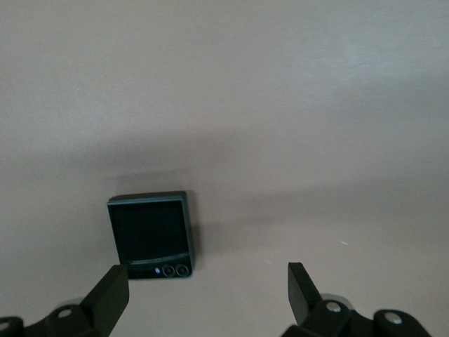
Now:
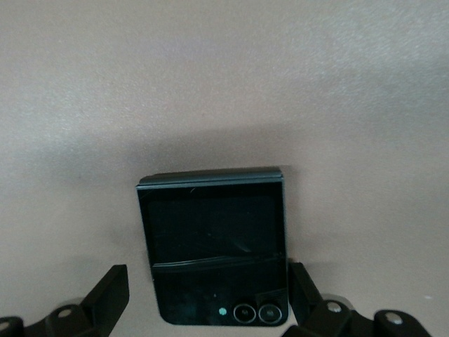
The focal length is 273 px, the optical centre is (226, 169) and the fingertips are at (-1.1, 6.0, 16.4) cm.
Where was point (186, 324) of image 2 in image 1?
[136, 277]
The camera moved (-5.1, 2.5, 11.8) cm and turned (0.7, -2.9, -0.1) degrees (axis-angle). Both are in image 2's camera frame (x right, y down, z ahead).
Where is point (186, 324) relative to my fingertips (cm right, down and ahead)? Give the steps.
Same point in image 1: (136, 277)
Lens distortion: small
Corrected for the turn = (136, 277) rotated by (-0.7, 2.9, 0.1) degrees = (150, 279)
Parallax in y = 279 - 324 = -45 px
Pixels from centre = 279 - 169 = 110 px
Depth = (focal length * move down - pixels from centre * move ahead) / parallax = (273 * 2.5 - 110 * 11.8) / (-45) = (682.5 - 1298) / (-45) = -615.5 / (-45) = 13.7 cm
Right of the camera = (x - centre x) * depth / focal length = (186 - 226) * 13.7 / 273 = -2.0 cm
Down from the camera = (y - centre y) * depth / focal length = (324 - 169) * 13.7 / 273 = 7.8 cm
From the fingertips = (right, down, depth) - fingertips = (-2.0, 7.8, 13.7) - (-1.1, 6.0, 16.4) = (-0.9, 1.8, -2.7) cm
Between the fingers? maybe
